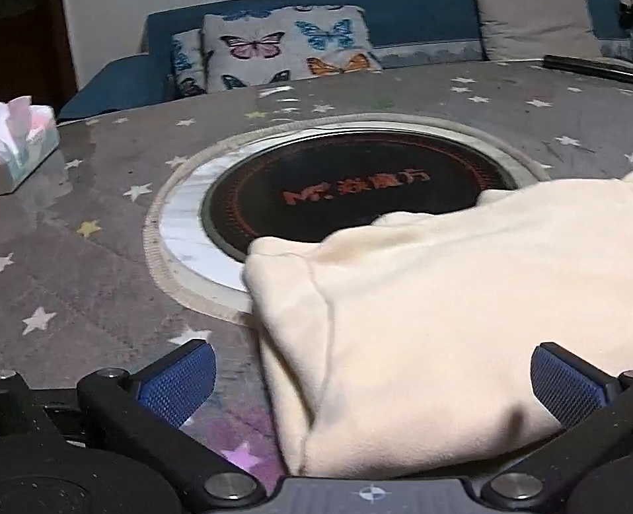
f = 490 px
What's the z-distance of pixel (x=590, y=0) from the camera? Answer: Along the camera's viewing axis, pixel (x=590, y=0) is 187.5 centimetres out.
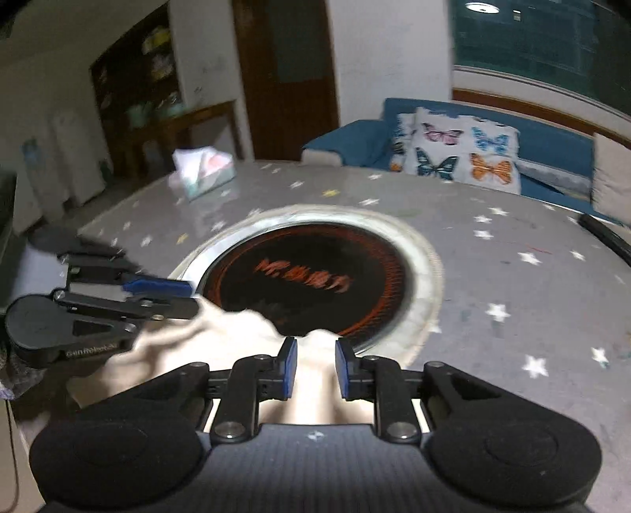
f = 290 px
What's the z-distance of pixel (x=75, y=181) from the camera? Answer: Along the camera's viewing axis, pixel (x=75, y=181) is 289.5 centimetres out.
